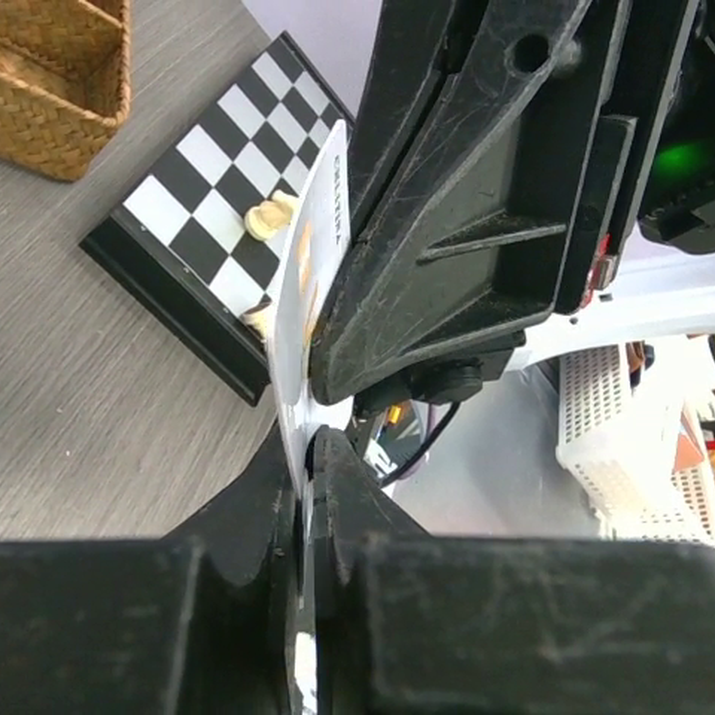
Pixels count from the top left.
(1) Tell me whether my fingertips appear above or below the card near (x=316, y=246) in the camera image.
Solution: Below.
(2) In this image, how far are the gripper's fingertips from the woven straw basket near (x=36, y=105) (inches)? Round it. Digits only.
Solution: 11
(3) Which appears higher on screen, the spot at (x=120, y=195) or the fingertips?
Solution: The spot at (x=120, y=195).
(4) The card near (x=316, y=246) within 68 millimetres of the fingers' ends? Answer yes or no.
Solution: Yes.
